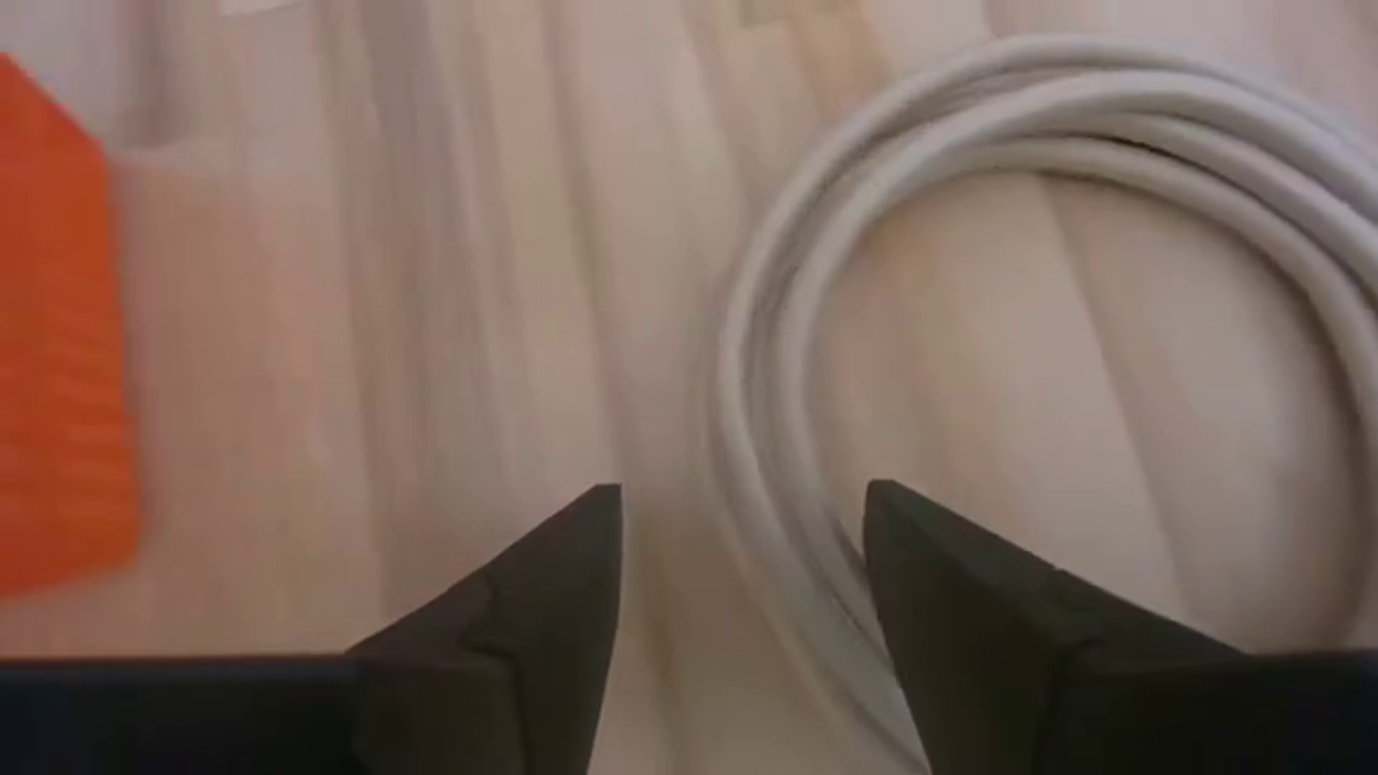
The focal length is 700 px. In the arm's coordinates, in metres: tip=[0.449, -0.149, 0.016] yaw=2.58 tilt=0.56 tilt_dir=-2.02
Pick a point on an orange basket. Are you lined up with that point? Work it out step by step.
Orange basket: at (52, 343)
Spot straight below the gripper: (748, 513)
Offset right in the picture ≈ -0.116 m
Offset up in the picture ≈ 0.027 m
Picture right, in the arm's axes = (cos(yaw), sin(yaw)) = (cos(2.58), sin(2.58)) = (-0.846, 0.533)
Picture up, in the arm's axes = (-sin(yaw), cos(yaw)) = (-0.533, -0.846)
Move = offset right · picture right + offset up · picture up = -0.116 · (-0.846, 0.533) + 0.027 · (-0.533, -0.846) = (0.084, -0.085) m
Target = tip + move = (0.449, -0.149) + (0.084, -0.085) = (0.533, -0.234) m
Length of the move = √(0.084² + (-0.085)²) = 0.120 m
Lined up (within 0.02 m)? 0.120 ≥ 0.02, so no
